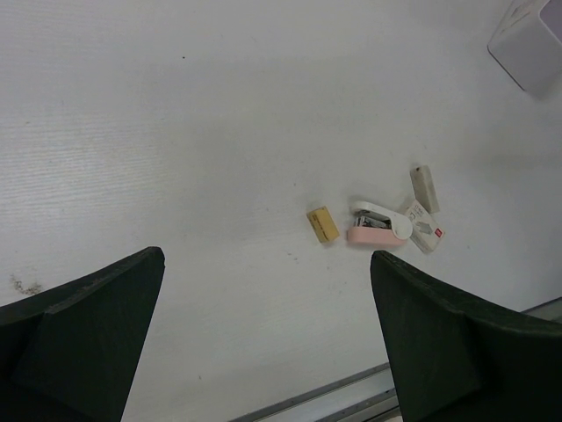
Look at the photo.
Question: Give me the depth of the tan block located at <322, 223>. Give it in centimetres. Reply in plain English.
Answer: The depth is 32.4 cm.

Question: What's the depth of the point at <261, 400> in this frame, in centimetres? Reply in plain English.
Answer: About 29.6 cm from the camera.

Question: What's the 3D distance the cream block located at <424, 185> to the tan block located at <322, 223>, in centimetres? Reply in plain English.
Answer: I get 13.8 cm.

